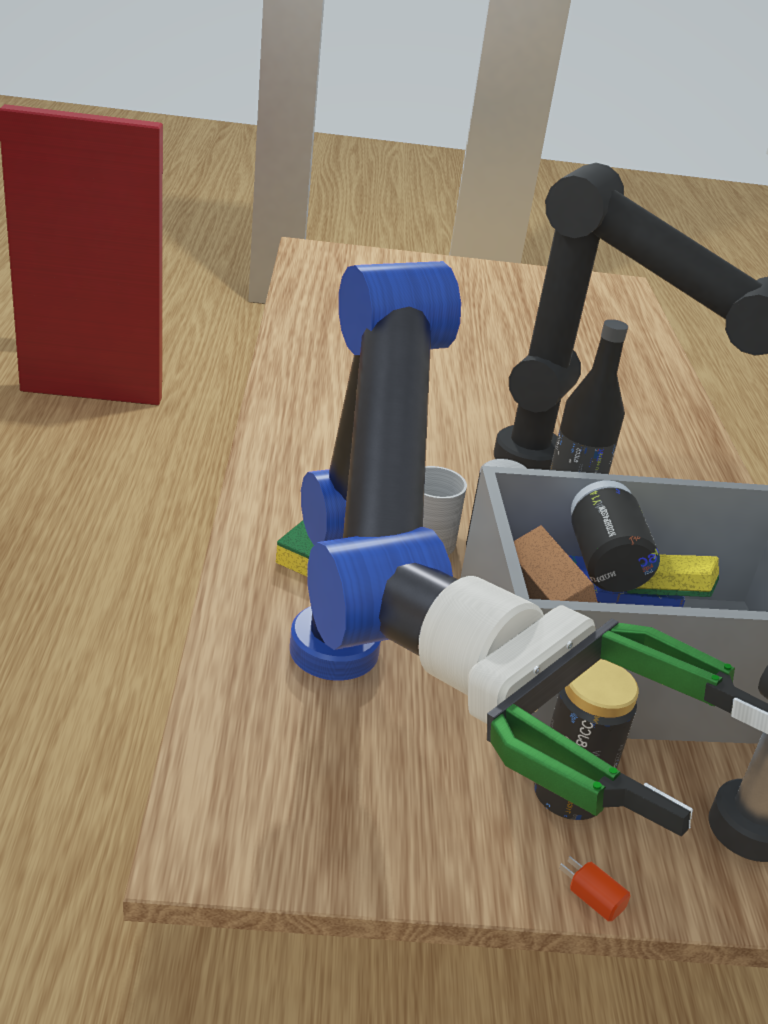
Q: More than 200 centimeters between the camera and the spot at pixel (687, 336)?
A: Yes.
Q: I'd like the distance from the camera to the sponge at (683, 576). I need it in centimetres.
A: 118.7
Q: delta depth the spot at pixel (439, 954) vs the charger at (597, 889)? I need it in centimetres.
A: 66.1
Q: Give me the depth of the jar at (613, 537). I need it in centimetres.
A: 114.6
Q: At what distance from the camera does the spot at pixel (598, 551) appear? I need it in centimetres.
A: 115.0
